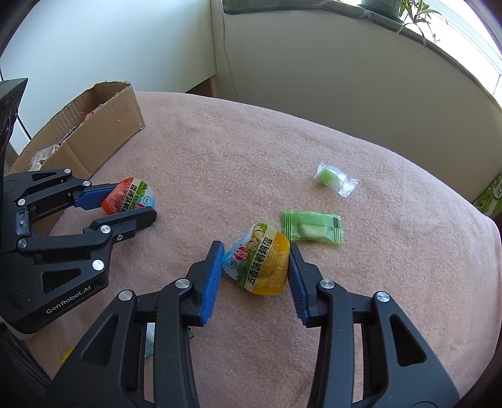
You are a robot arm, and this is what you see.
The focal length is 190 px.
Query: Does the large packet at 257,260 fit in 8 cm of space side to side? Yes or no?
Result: yes
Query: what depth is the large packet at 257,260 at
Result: 0.101 m.
